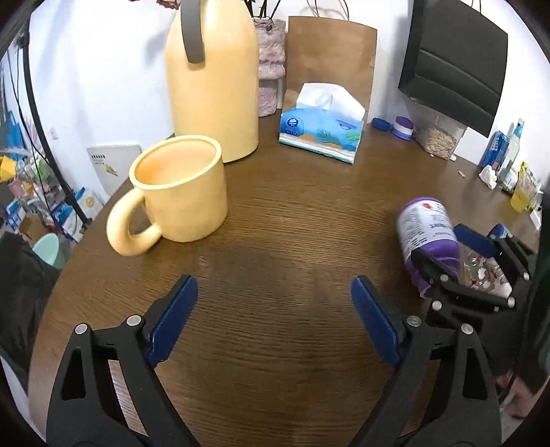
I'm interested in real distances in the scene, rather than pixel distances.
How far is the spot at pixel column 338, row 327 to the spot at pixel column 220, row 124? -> 27 cm
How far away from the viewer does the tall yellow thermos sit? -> 21 cm
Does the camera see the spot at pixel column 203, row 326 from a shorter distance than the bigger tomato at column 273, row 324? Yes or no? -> I can't tell, because I don't see any bigger tomato.
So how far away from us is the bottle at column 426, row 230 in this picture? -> 16 cm
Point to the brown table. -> column 292, row 223
